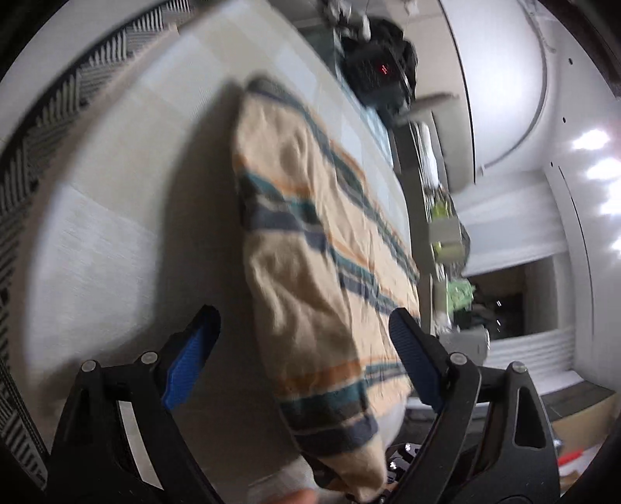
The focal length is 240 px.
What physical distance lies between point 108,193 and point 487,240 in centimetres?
452.8

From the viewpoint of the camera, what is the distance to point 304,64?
0.267 meters

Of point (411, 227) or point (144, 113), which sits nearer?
point (144, 113)

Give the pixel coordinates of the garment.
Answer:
(311, 233)

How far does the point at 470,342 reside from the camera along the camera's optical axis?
30.43 inches

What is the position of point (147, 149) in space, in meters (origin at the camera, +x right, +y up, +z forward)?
(-0.082, 0.049, 0.097)

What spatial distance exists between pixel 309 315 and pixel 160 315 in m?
0.072

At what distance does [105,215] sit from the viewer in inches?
3.09

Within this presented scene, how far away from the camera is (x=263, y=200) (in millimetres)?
115

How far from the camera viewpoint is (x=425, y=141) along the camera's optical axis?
235.9cm

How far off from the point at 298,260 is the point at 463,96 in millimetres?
3292

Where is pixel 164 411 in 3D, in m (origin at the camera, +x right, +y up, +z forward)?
(-0.038, -0.045, 0.044)

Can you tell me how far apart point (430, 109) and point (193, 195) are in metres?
3.090

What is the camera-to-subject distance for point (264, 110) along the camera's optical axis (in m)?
0.141

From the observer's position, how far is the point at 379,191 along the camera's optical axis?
1.543 feet

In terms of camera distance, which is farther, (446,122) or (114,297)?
(446,122)

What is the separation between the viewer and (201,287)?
11.7 centimetres
